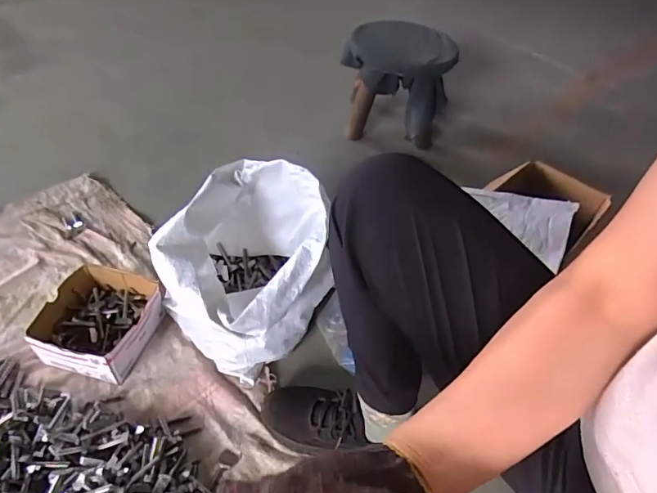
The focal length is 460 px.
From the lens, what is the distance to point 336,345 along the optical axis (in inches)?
29.60

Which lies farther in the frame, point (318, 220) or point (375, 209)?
point (318, 220)

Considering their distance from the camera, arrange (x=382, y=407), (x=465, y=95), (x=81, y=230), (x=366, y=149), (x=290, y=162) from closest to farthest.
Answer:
(x=382, y=407)
(x=290, y=162)
(x=81, y=230)
(x=366, y=149)
(x=465, y=95)

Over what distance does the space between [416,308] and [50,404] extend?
1.776 feet

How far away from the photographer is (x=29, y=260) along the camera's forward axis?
0.837 metres

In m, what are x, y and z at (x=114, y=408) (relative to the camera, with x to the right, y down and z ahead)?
(-0.309, 0.235, 0.663)

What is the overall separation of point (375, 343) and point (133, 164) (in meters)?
1.110

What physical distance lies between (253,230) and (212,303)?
0.595ft

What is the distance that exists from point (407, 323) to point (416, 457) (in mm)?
171

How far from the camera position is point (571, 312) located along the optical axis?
0.301 metres

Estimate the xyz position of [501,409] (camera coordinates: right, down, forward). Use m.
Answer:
(0.115, 0.107, 0.297)

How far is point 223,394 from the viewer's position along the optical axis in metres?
0.688

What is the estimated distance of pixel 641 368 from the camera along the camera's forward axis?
11.39 inches

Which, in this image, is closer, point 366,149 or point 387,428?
point 387,428

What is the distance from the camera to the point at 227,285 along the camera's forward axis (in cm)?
75.7

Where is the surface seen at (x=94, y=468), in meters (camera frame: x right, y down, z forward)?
(-0.290, 0.275, 0.567)

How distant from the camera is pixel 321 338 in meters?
0.771

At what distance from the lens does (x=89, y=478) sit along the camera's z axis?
55.6 cm

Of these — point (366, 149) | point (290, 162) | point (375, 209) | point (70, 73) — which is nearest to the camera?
point (375, 209)

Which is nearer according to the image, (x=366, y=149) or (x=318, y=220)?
(x=318, y=220)

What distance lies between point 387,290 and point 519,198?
46.5cm

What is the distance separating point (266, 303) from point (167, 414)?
261 mm

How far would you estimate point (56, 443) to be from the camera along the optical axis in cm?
59.1
